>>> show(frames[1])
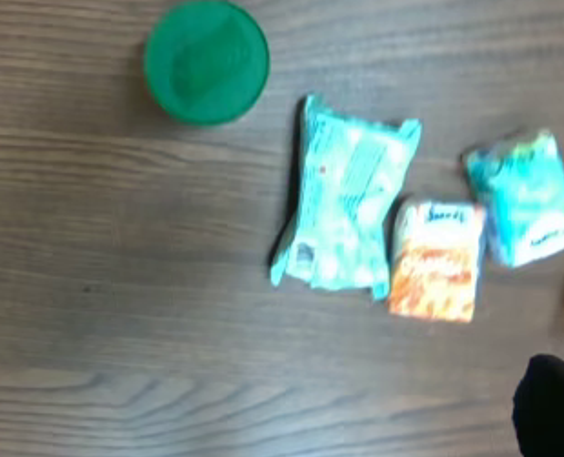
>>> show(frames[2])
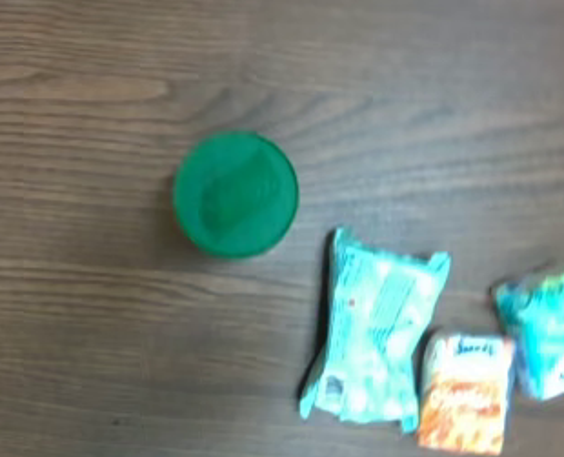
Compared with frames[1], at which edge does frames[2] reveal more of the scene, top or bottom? Top
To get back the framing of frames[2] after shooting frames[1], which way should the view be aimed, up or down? Up
